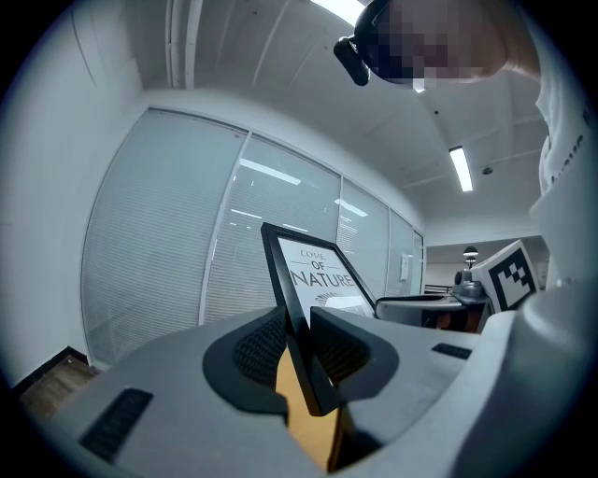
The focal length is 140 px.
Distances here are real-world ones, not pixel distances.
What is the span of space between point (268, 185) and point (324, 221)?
65.2 cm

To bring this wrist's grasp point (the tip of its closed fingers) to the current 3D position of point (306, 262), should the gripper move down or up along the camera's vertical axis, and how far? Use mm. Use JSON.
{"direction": "up", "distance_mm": 27}

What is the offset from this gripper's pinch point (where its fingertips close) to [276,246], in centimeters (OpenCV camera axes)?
(-3.3, -4.6, 3.8)

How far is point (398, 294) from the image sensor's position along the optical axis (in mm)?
2075

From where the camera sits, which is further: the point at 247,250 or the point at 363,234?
the point at 363,234

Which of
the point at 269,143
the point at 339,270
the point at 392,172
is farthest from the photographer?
the point at 392,172

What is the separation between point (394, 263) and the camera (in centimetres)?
205.9

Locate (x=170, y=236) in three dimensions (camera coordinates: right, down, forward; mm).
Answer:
(-895, -14, 778)

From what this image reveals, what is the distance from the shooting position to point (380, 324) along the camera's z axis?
68mm

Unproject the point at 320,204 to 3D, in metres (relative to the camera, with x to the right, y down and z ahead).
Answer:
(0.221, -0.348, 1.417)

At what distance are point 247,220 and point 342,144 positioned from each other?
169.9cm

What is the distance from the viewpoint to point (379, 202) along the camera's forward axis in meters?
1.996

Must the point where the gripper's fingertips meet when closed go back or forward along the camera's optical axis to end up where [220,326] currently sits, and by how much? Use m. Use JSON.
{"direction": "back", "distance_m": 0.043}

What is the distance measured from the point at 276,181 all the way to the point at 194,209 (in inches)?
27.90

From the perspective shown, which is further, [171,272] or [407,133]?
[407,133]

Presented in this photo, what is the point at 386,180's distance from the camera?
7.247 ft

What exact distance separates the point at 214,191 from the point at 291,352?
1159 millimetres

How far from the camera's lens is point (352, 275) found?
0.176 meters

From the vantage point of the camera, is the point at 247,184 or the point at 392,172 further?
the point at 392,172

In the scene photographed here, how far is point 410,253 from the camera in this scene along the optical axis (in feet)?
8.004

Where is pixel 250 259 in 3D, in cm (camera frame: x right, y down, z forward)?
(-37.5, 15.8, 105.0)

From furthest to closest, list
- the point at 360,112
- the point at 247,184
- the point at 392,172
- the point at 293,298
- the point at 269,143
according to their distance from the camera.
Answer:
the point at 392,172 > the point at 360,112 > the point at 269,143 > the point at 247,184 > the point at 293,298

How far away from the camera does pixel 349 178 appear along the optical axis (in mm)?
1671

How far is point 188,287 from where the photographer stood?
2.644 feet

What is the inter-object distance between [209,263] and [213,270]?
0.056m

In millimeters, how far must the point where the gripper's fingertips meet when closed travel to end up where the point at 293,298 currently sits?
14

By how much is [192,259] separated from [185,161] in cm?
76.5
